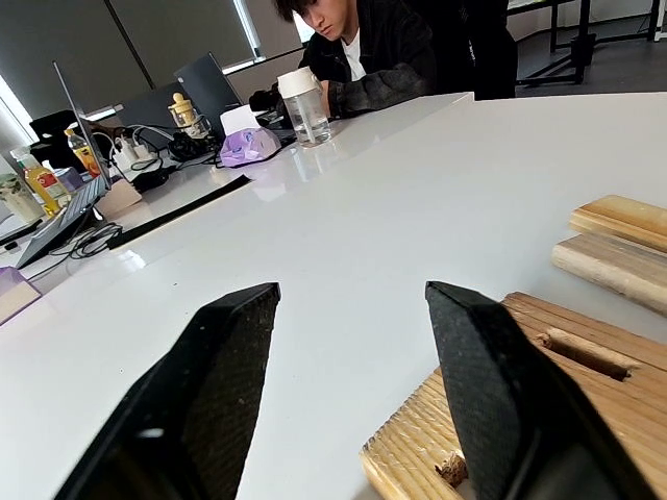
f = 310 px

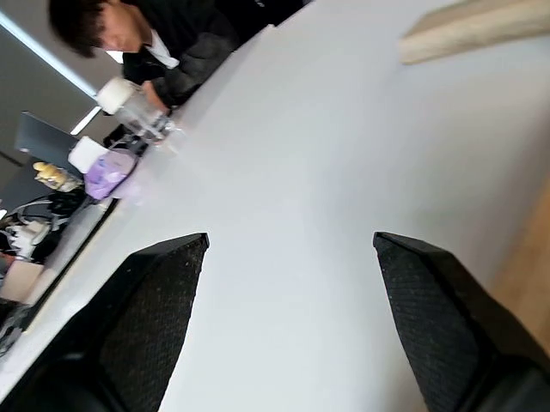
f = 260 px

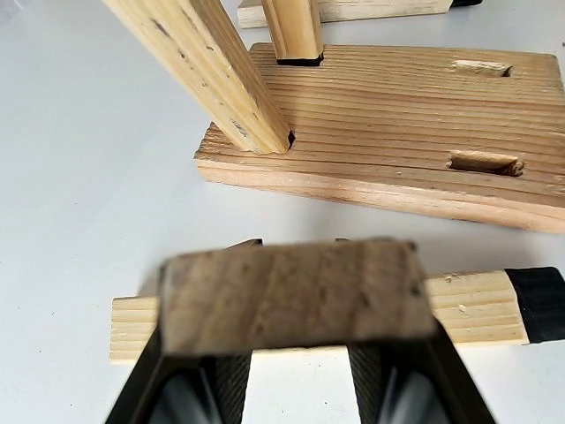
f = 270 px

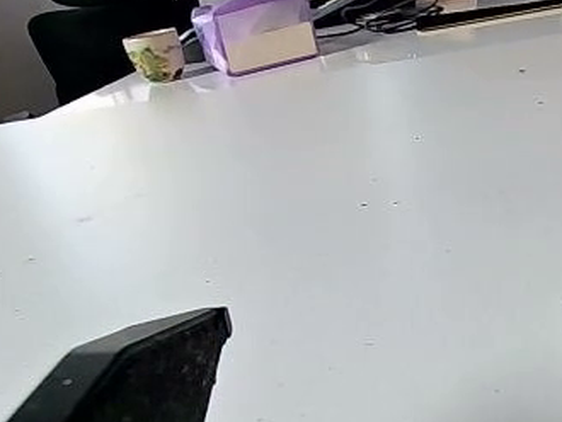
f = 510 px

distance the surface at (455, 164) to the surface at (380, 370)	5.1 inches
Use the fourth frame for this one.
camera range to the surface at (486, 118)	10.6 inches
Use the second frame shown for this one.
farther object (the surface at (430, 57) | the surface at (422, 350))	The surface at (430, 57)
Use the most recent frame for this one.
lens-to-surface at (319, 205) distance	8.9 inches
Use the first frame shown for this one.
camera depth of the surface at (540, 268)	9.6 inches
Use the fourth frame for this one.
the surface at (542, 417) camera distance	3.8 inches
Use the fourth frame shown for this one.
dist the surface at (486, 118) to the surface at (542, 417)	8.0 inches
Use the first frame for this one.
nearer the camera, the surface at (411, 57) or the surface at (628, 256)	The surface at (628, 256)
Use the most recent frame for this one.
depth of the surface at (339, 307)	6.1 inches
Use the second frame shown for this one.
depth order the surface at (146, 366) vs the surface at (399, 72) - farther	The surface at (399, 72)
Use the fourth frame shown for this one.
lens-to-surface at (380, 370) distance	4.9 inches
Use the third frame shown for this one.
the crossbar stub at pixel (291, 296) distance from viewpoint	2.2 inches
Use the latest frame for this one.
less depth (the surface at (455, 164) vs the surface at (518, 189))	The surface at (518, 189)
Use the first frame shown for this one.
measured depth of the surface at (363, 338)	9.3 inches
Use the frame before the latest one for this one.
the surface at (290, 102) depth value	7.1 inches
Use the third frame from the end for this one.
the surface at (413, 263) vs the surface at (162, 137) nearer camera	The surface at (413, 263)
